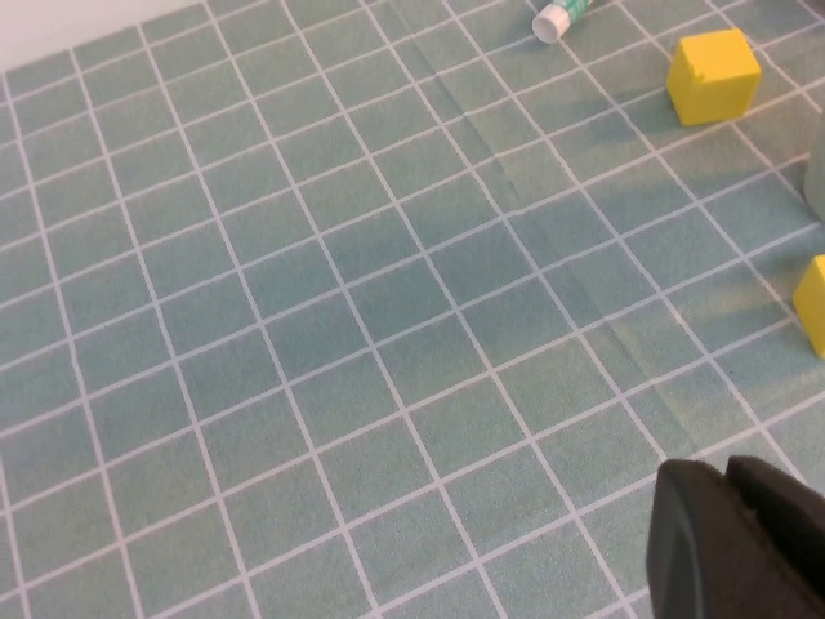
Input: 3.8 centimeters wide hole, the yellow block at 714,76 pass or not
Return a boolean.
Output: False
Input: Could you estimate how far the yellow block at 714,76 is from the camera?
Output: Approx. 41.9 centimeters
